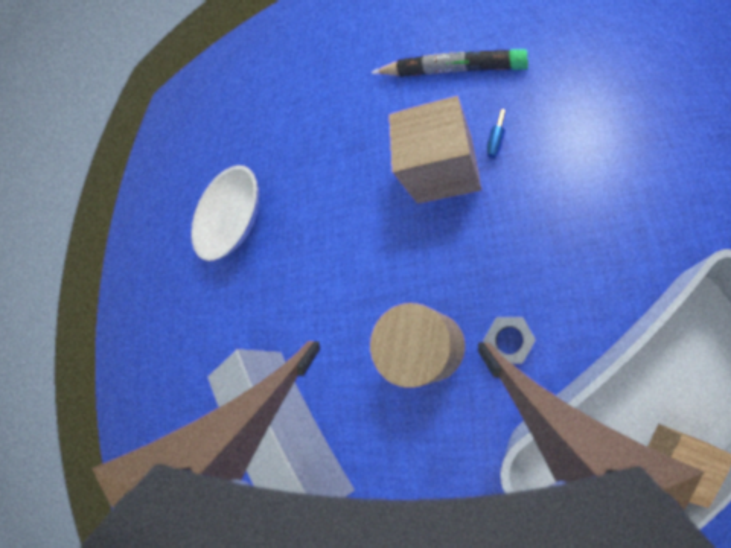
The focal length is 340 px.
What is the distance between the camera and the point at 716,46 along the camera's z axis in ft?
0.432

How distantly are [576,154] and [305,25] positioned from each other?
0.395m

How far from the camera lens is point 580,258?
0.567 ft

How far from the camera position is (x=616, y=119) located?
0.575 feet

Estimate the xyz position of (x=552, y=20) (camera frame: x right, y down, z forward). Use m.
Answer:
(0.161, -0.234, 0.214)

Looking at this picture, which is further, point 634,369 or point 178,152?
point 178,152

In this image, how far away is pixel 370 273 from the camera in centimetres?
23.5

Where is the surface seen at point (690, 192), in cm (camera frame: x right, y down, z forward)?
(20.8, -5.4, 14.2)

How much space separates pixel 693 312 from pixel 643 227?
0.062 metres

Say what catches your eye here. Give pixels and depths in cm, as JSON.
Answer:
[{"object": "plug", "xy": [495, 137], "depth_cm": 20.4}, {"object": "tray", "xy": [693, 376], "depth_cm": 12.1}, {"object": "cylinder", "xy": [416, 346], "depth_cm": 16.6}, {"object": "nut", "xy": [510, 323], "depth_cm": 17.3}, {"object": "cube", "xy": [434, 151], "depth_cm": 18.2}, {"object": "marker", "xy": [459, 63], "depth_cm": 22.9}]

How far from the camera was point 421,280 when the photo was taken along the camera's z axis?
8.55 inches

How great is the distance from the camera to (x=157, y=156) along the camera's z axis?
1.548ft

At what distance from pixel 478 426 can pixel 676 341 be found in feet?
0.428

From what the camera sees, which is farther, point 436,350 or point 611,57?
point 611,57

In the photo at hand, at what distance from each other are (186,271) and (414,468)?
30.2 centimetres

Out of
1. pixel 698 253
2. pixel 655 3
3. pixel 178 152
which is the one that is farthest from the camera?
pixel 178 152

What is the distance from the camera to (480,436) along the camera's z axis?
17.7cm

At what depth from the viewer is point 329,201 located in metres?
0.268
